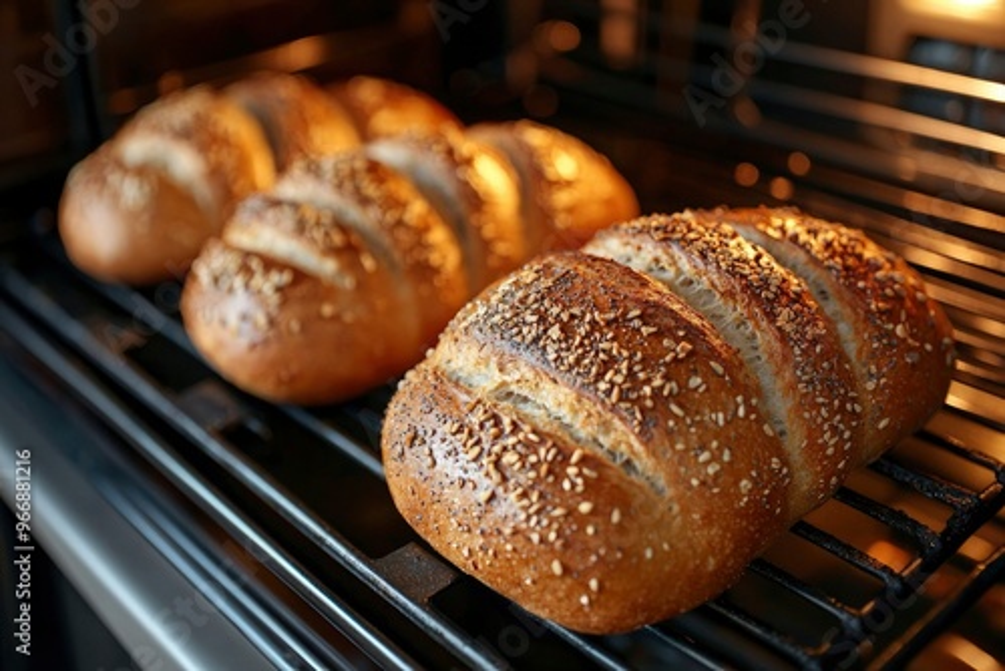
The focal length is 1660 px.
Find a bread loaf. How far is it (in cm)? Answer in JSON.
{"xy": [660, 406], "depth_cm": 57.1}
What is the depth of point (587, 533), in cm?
55.8
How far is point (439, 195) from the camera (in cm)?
74.6
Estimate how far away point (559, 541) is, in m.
0.560
